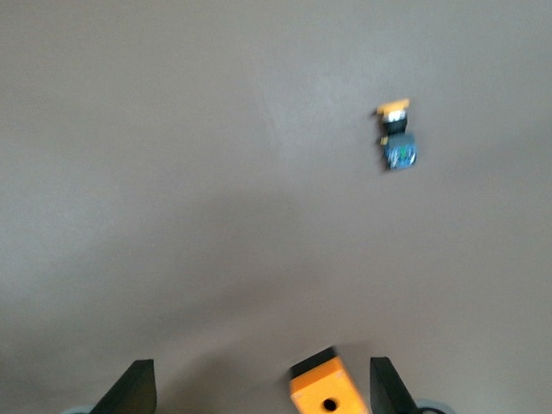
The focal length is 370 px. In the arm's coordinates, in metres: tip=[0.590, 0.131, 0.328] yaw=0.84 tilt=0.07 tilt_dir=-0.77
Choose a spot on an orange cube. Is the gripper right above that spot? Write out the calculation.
Orange cube: at (328, 405)
Spot straight below the gripper: (276, 229)
Offset right in the image ≈ 0.065 m
Offset up in the image ≈ -0.232 m
Image right, in the arm's axes = (cos(yaw), sin(yaw)) = (cos(0.84), sin(0.84)) = (0.667, 0.745)
Image up, in the arm's axes = (-sin(yaw), cos(yaw)) = (-0.745, 0.667)
Move = offset right × image right + offset up × image up = 0.065 × (0.667, 0.745) + (-0.232) × (-0.745, 0.667) = (0.216, -0.106) m
Target = tip + move = (0.590, 0.131) + (0.216, -0.106) = (0.806, 0.025) m
Distance to move = √(0.216² + (-0.106)²) = 0.241 m
Lined up (within 0.02 m)? 0.241 ≥ 0.02, so no
